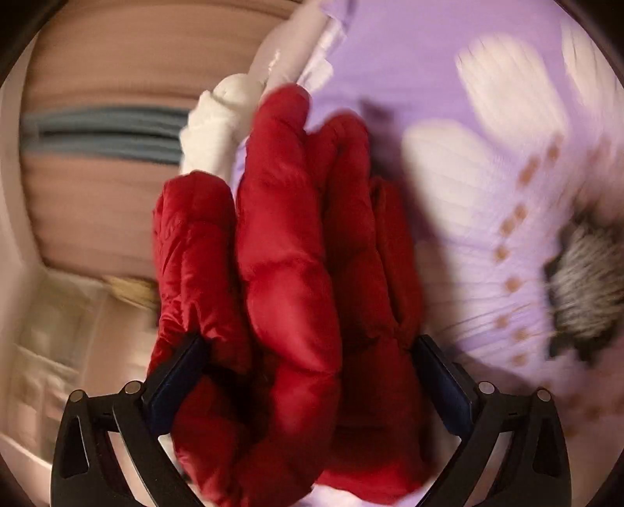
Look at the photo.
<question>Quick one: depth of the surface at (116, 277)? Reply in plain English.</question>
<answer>The range from the camera to the surface at (116, 277) is 139.9 cm.</answer>
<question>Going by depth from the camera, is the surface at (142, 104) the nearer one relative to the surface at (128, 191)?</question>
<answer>Yes</answer>
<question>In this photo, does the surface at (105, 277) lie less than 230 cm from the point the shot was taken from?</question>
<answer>Yes</answer>
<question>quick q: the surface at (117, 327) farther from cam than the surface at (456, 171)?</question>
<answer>Yes</answer>
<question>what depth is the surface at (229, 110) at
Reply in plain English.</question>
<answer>By my estimate, the surface at (229, 110) is 42.0 cm from the camera.</answer>
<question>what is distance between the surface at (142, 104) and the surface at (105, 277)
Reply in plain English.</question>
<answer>Measured point to point, the surface at (142, 104) and the surface at (105, 277) are 128.0 cm apart.</answer>
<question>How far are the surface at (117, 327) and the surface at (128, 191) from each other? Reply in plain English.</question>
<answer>The 3D distance between the surface at (117, 327) and the surface at (128, 191) comes to 109.3 cm.</answer>
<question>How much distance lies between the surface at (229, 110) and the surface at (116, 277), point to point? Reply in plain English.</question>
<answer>The 3D distance between the surface at (229, 110) and the surface at (116, 277) comes to 167.8 cm.</answer>
